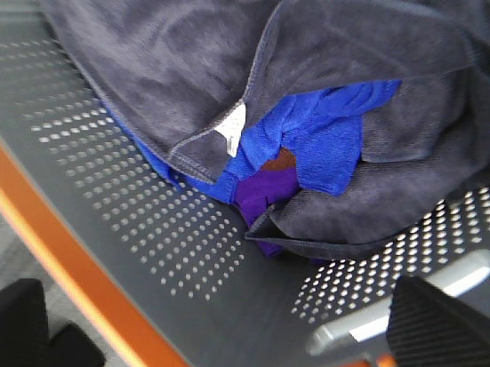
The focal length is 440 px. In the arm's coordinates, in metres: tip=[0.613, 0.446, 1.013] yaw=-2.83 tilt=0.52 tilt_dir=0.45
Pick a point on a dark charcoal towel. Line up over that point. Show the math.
Dark charcoal towel: pixel (203, 62)
Where the gripper would land: (372, 130)
Error right in the picture ≈ -0.121 m
Error up in the picture ≈ 0.033 m
Picture right, in the arm's axes = (cos(yaw), sin(yaw)) = (cos(-2.83), sin(-2.83)) = (-0.952, -0.307)
Picture up, in the arm's axes = (-sin(yaw), cos(yaw)) = (0.307, -0.952)
Move = error right × picture right + error up × picture up = -0.121 × (-0.952, -0.307) + 0.033 × (0.307, -0.952) = (0.125, 0.006) m
Target = tip + move = (0.613, 0.446) + (0.125, 0.006) = (0.738, 0.452) m
Length of the move = √(0.125² + 0.006²) = 0.125 m
Lined up already (within 0.02 m)? 0.125 ≥ 0.02, so no
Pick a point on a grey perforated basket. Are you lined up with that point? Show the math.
Grey perforated basket: pixel (185, 267)
Where the gripper would land: (372, 130)
Error right in the picture ≈ -0.109 m
Error up in the picture ≈ -0.112 m
Picture right, in the arm's axes = (cos(yaw), sin(yaw)) = (cos(-2.83), sin(-2.83)) = (-0.952, -0.307)
Picture up, in the arm's axes = (-sin(yaw), cos(yaw)) = (0.307, -0.952)
Move = error right × picture right + error up × picture up = -0.109 × (-0.952, -0.307) + (-0.112) × (0.307, -0.952) = (0.069, 0.140) m
Target = tip + move = (0.613, 0.446) + (0.069, 0.140) = (0.682, 0.586) m
Length of the move = √(0.069² + 0.140²) = 0.156 m
Lined up (within 0.02 m)? 0.156 ≥ 0.02, so no
